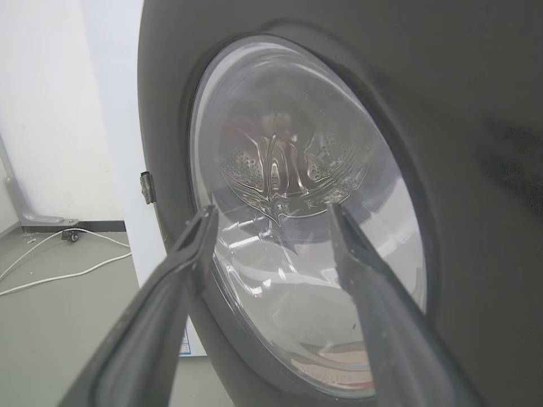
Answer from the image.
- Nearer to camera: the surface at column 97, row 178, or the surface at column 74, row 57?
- The surface at column 74, row 57
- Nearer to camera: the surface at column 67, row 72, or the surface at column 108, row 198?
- The surface at column 67, row 72
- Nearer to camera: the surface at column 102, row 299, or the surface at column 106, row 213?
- The surface at column 102, row 299
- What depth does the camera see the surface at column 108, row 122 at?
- ~40.5 cm
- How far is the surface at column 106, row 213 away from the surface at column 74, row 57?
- ~57.4 cm
